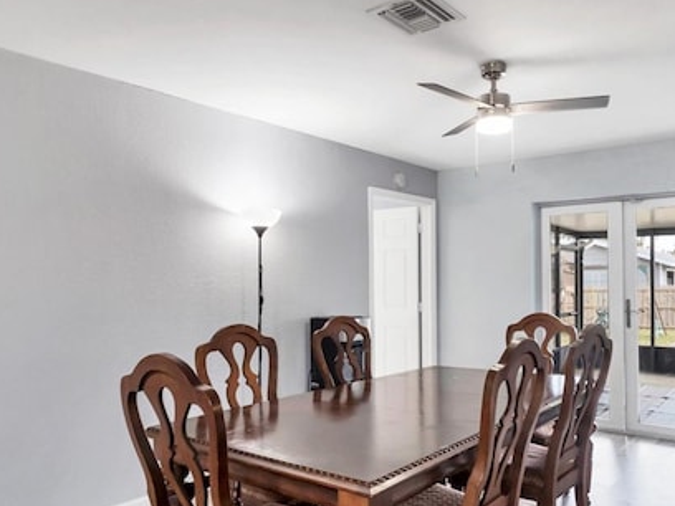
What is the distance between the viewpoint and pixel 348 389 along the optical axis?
9.55 feet

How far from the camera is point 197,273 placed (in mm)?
3795

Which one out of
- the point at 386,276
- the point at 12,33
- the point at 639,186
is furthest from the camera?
the point at 386,276

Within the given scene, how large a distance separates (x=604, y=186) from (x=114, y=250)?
12.7ft

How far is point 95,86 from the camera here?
11.0 ft

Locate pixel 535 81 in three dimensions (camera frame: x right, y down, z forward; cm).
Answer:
(112, -96, 325)

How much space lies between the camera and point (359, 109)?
153 inches

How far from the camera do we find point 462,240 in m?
5.69

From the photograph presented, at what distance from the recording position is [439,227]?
5.85m

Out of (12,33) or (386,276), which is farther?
(386,276)

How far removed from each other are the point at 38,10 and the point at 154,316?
169 cm

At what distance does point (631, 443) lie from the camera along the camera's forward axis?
14.3 feet

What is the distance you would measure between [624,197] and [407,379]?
9.46ft

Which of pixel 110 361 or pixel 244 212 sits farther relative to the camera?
pixel 244 212

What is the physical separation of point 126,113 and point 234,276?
1.20m

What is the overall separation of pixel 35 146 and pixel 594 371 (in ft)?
9.66

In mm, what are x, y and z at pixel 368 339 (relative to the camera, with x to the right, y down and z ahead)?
(185, 513, 3410)

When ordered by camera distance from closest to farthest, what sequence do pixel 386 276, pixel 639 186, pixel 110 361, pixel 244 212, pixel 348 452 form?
1. pixel 348 452
2. pixel 110 361
3. pixel 244 212
4. pixel 639 186
5. pixel 386 276

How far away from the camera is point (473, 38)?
271cm

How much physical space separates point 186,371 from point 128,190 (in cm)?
214

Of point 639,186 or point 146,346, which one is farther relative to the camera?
point 639,186

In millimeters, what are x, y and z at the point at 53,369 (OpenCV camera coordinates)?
(-1445, 604, 3108)

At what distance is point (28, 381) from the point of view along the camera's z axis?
3.02 meters
